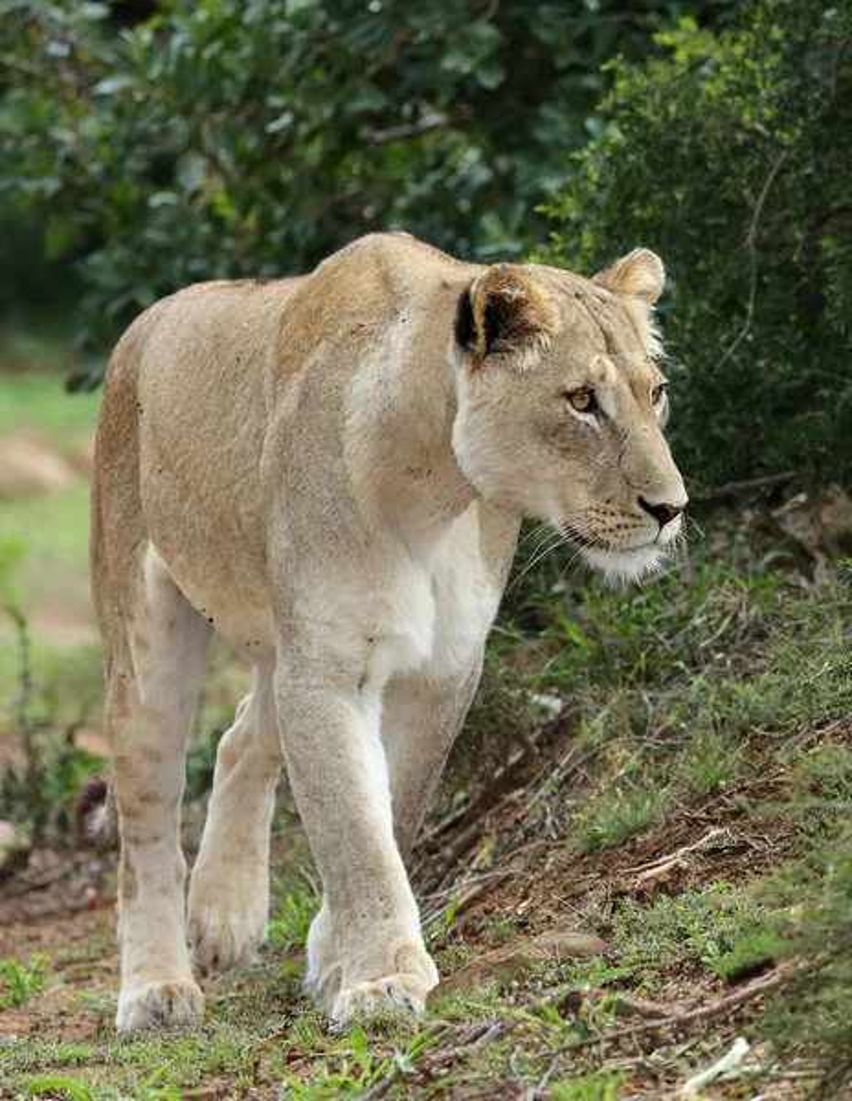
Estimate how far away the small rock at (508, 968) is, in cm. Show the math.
Endpoints: (432, 992), (602, 939)
True span ≈ 35.9 cm
Apparent span = √((602 − 432)² + (992 − 939)²) = 178 px
Focal length ≈ 4240 px
Depth = focal length × true span / apparent span = 4240 × 35.9 / 178 = 855.1 cm
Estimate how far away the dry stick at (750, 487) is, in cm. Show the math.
Endpoints: (691, 498), (795, 476)
True span ≈ 31.7 cm
Apparent span = √((795 − 691)² + (498 − 476)²) = 106 px
Depth = focal length × true span / apparent span = 4240 × 31.7 / 106 = 1268.0 cm
